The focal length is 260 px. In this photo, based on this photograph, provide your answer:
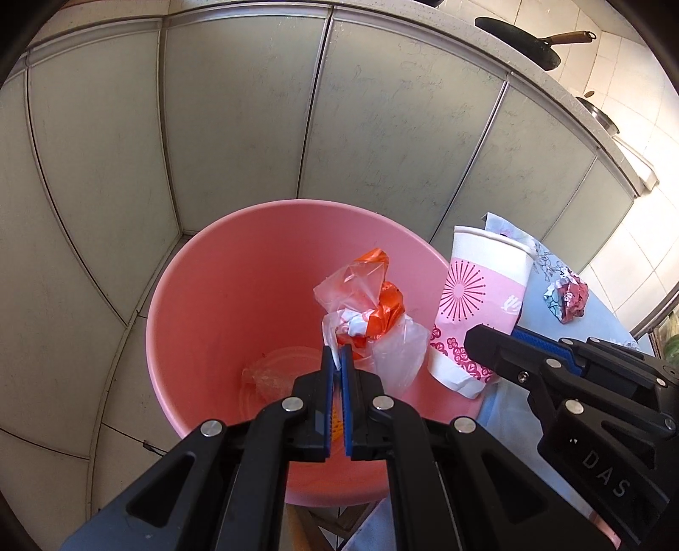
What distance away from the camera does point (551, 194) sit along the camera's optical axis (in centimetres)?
54.3

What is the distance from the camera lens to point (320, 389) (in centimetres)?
8.8

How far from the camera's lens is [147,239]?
54.9 centimetres

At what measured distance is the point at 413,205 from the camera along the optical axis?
64.8cm

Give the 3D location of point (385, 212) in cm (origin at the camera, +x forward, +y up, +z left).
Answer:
(67.1, 20.1, -12.7)

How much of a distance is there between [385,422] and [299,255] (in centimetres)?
19.9

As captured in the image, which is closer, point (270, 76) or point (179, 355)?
point (179, 355)

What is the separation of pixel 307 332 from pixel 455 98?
556 millimetres

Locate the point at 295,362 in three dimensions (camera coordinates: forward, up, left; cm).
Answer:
(36.1, -10.7, 6.1)

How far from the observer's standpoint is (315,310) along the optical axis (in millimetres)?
313

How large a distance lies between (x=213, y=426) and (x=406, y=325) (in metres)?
0.092

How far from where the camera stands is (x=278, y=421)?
6.8cm

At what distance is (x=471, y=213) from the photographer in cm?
64.5

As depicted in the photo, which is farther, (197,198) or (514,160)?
(197,198)

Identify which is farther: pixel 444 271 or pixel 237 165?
pixel 237 165

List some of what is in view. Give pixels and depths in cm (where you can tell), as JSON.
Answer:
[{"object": "pan", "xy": [522, 43]}, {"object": "pink bin", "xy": [203, 322], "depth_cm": 18.6}, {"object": "clear plastic lid", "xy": [275, 368]}]

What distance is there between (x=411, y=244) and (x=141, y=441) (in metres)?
0.659

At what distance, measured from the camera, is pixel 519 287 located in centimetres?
10.2
